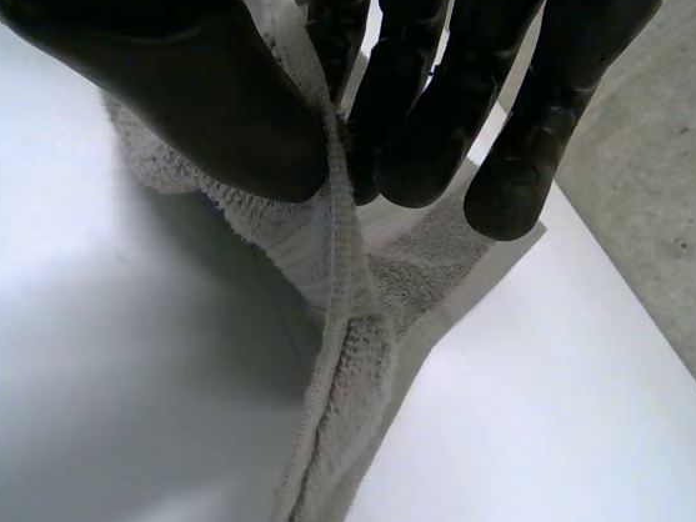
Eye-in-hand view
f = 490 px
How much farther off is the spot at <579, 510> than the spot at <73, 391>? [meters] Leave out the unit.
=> 0.13
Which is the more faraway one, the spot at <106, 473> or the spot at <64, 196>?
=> spot at <64, 196>
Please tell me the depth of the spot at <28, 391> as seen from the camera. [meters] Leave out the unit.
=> 0.15
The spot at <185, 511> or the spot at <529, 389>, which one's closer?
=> spot at <185, 511>
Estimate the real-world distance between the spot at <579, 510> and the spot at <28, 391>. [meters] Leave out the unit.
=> 0.29
